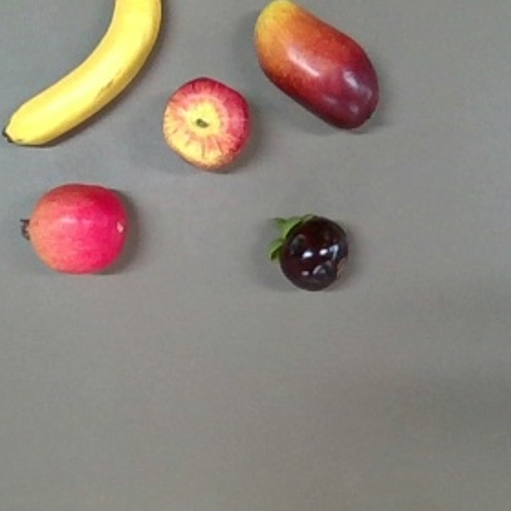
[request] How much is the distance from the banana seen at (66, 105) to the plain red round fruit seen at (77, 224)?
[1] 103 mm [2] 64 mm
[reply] 1
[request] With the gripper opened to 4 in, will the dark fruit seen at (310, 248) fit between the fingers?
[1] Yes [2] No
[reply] 1
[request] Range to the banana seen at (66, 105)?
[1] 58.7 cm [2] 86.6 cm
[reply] 1
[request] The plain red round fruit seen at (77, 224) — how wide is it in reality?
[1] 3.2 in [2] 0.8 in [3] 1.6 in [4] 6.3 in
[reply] 1
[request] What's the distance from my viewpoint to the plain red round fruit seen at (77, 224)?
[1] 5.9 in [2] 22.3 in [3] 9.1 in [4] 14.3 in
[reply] 2
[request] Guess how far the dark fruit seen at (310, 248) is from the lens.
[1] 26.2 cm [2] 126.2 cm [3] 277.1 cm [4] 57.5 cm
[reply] 4
